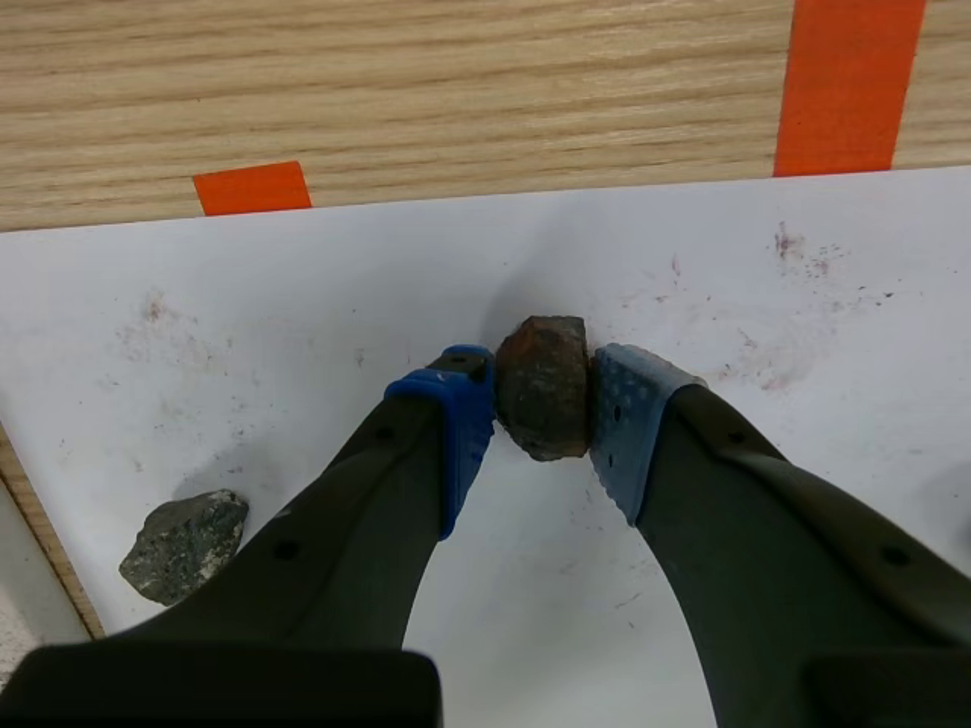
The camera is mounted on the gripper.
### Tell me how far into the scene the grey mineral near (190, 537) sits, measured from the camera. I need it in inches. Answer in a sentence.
The grey mineral near (190, 537) has a depth from the camera of 4.8 inches.

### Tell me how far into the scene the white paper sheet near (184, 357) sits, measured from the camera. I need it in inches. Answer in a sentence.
The white paper sheet near (184, 357) has a depth from the camera of 4.8 inches.

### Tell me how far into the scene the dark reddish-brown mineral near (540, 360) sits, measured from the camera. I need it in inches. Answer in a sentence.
The dark reddish-brown mineral near (540, 360) has a depth from the camera of 4.9 inches.

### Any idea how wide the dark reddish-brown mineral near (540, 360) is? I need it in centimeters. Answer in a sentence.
Measured across, the dark reddish-brown mineral near (540, 360) comes to 2.0 centimeters.

